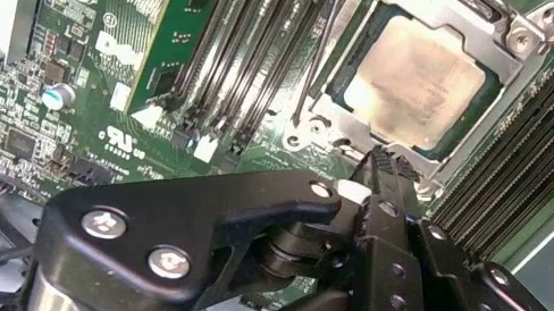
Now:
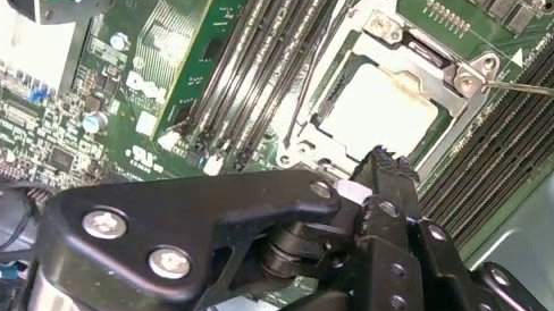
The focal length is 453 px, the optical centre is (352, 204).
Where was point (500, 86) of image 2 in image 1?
out of view
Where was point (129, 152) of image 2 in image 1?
[104, 135]
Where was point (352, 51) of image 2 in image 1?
[380, 0]
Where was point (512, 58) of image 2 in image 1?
out of view
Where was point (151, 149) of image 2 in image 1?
[129, 129]
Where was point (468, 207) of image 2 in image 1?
[514, 196]
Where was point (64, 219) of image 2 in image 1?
on the gripper
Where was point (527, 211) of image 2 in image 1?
out of view
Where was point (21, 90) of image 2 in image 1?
out of view
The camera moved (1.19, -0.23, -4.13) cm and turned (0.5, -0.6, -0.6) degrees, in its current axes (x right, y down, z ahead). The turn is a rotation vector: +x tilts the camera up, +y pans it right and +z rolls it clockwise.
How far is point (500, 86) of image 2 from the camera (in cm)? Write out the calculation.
Same point in image 1: out of view, so can't triangulate
Estimated depth ≈ 20.5 cm
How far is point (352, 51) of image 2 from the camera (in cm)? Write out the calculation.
Same point in image 1: (380, 0)
Lens distortion: small
With the camera's turn undone = (380, 0) rotated by (-0.5, 0.6, 0.6) degrees = (387, 5)
Shift in y = 5 - 51 = -46 px
Pixels from centre = 5 - 204 = -199 px
Depth = (focal length · move down - pixels from centre · move ahead) / shift = (453 · (-0.23) - (-199) · (-4.13)) / (-46) = (-104.19 - 821.87) / (-46) = -926.06 / (-46) = 20.1 cm
